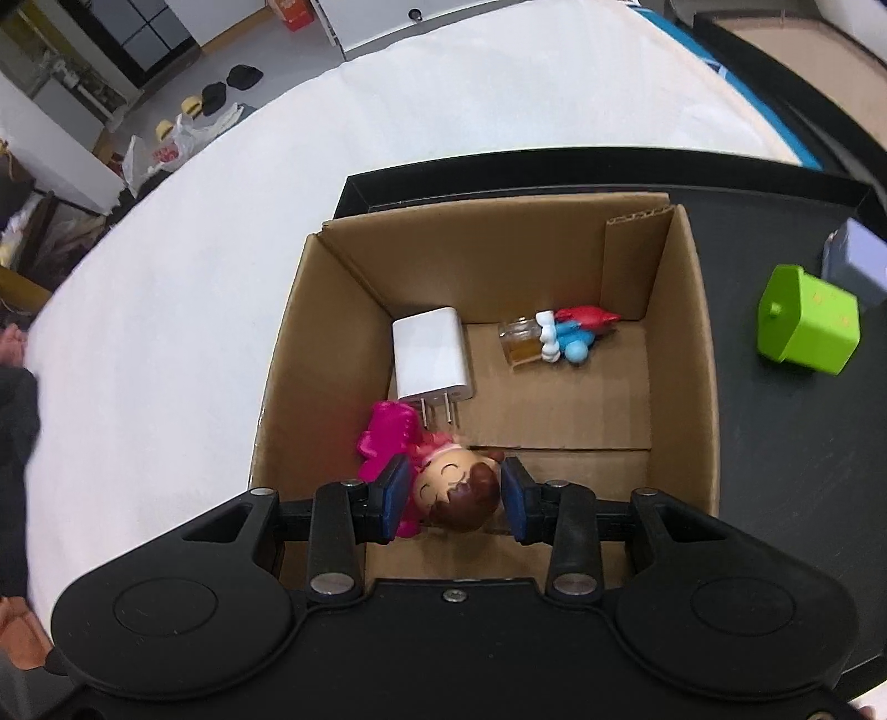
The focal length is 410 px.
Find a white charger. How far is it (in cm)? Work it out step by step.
Location: (430, 355)
Endpoints: (395, 375), (466, 362)
Apparent size = √((466 - 395)² + (375 - 362)²) = 72 px
Actual size ≈ 3.4 cm
Distance = focal length · actual size / apparent size = 410 · 3.4 / 72 = 19.4 cm
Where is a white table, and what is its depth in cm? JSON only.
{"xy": [167, 333], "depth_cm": 29.2}
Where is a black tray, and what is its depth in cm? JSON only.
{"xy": [788, 499], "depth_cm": 15.7}
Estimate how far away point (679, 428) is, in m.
0.13
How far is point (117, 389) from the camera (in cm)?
29.5
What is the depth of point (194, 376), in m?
0.27
